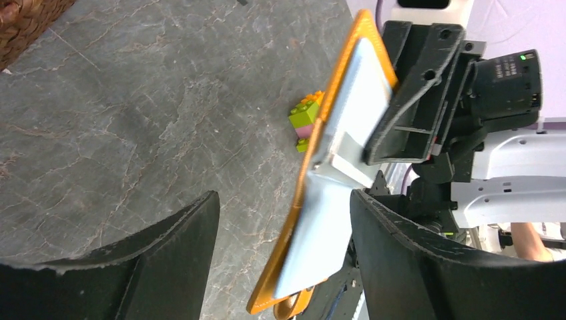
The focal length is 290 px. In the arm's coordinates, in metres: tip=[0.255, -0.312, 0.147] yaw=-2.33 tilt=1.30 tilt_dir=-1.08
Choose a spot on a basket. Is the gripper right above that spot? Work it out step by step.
Basket: at (28, 16)
Spot straight below the gripper: (283, 196)
Gap right in the picture ≈ -0.107 m
Gap up in the picture ≈ 0.083 m
Picture right, in the arm's axes = (cos(yaw), sin(yaw)) = (cos(-2.33), sin(-2.33)) = (-0.688, -0.725)
Picture up, in the arm's axes = (-sin(yaw), cos(yaw)) = (0.725, -0.688)
Move = gap right * picture right + gap up * picture up = -0.107 * (-0.688, -0.725) + 0.083 * (0.725, -0.688) = (0.134, 0.020) m
New position = tip + move = (0.255, -0.312) + (0.134, 0.020) = (0.389, -0.292) m
Distance to move = sqrt(0.134^2 + 0.020^2) = 0.135 m
Lined up (within 0.02 m)? 0.135 >= 0.02, so no
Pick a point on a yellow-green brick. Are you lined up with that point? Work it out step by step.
Yellow-green brick: at (305, 110)
Spot straight below the gripper: (283, 196)
Gap right in the picture ≈ 0.161 m
Gap up in the picture ≈ 0.140 m
Picture right, in the arm's axes = (cos(yaw), sin(yaw)) = (cos(-2.33), sin(-2.33)) = (-0.688, -0.725)
Picture up, in the arm's axes = (-sin(yaw), cos(yaw)) = (0.725, -0.688)
Move = gap right * picture right + gap up * picture up = 0.161 * (-0.688, -0.725) + 0.140 * (0.725, -0.688) = (-0.009, -0.213) m
New position = tip + move = (0.255, -0.312) + (-0.009, -0.213) = (0.246, -0.525) m
Distance to move = sqrt((-0.009)^2 + (-0.213)^2) = 0.213 m
Lined up (within 0.02 m)? 0.213 >= 0.02, so no
